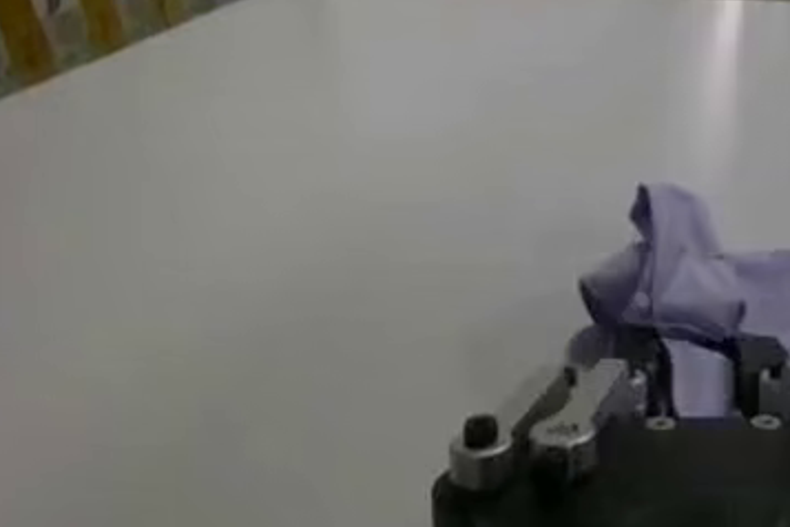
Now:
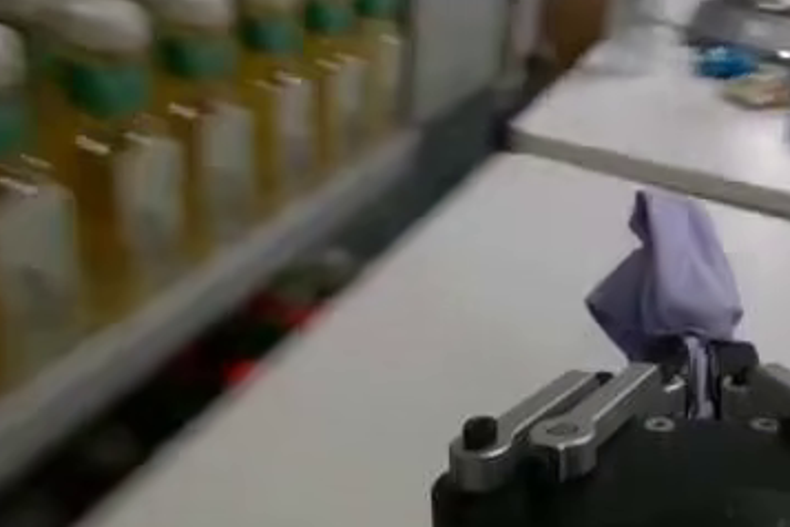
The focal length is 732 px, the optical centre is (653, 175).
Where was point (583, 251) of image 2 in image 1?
[336, 33]
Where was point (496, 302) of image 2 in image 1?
[222, 72]
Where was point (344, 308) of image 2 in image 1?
[52, 92]
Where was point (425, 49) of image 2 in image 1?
out of view
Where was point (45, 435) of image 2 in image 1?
out of view
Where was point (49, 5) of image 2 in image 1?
out of view
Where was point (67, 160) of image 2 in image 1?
out of view
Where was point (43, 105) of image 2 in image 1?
out of view
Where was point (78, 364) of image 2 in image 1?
out of view
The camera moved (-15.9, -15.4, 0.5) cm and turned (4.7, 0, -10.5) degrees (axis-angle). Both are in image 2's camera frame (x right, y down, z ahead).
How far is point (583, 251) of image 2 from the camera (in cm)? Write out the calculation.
In image 1: (336, 33)
Lens distortion: small
Corrected for the turn = (336, 33) rotated by (-4.7, 0, 10.5) degrees = (366, 40)
Disparity in x = 366 - 583 = -217 px
Pixels from centre = 366 - 653 = -287 px
Depth = (focal length × move right - pixels from centre × move ahead) / disparity = (732 × (-15.9) - (-287) × 0.5) / (-217) = (-11638.8 - (-143.5)) / (-217) = -11495.3 / (-217) = 53.0 cm
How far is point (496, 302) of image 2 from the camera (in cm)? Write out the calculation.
In image 1: (222, 72)
Lens distortion: small
Corrected for the turn = (222, 72) rotated by (-4.7, 0, 10.5) degrees = (248, 57)
Disparity in x = 248 - 496 = -248 px
Pixels from centre = 248 - 653 = -405 px
Depth = (focal length × move right - pixels from centre × move ahead) / disparity = (732 × (-15.9) - (-405) × 0.5) / (-248) = (-11638.8 - (-202.5)) / (-248) = -11436.3 / (-248) = 46.1 cm
